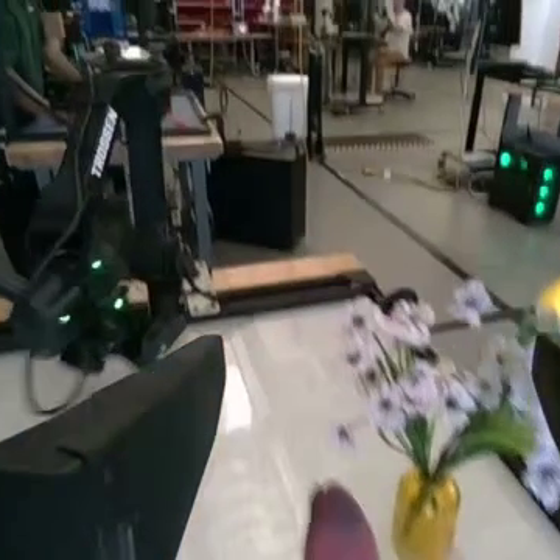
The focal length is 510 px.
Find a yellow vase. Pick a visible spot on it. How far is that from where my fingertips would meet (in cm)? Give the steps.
Where the fingertips would meet: at (375, 369), depth ~ 10.9 cm
Yellow vase: at (423, 529), depth ~ 48.6 cm
Forward = object depth - fingertip depth = 48.6 - 10.9 = 37.7 cm
Right of the fingertips ~ 8.4 cm
Down from the fingertips ~ 21.9 cm
Straight-line distance = sqrt(forward**2 + right**2 + down**2) = sqrt(37.7**2 + 8.4**2 + 21.9**2) = 44.4 cm
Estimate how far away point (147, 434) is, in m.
0.073
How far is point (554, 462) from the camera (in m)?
0.300
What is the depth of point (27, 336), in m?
0.518
